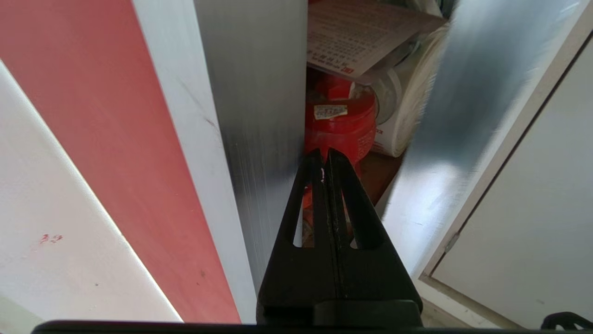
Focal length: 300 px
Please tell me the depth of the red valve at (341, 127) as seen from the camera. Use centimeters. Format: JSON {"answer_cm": 33.7}
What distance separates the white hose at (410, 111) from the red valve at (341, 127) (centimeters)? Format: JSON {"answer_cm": 19.8}
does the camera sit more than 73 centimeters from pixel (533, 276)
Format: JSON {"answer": true}
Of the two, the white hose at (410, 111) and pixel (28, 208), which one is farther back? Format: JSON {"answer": "white hose at (410, 111)"}
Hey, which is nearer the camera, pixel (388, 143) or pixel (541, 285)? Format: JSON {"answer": "pixel (388, 143)"}
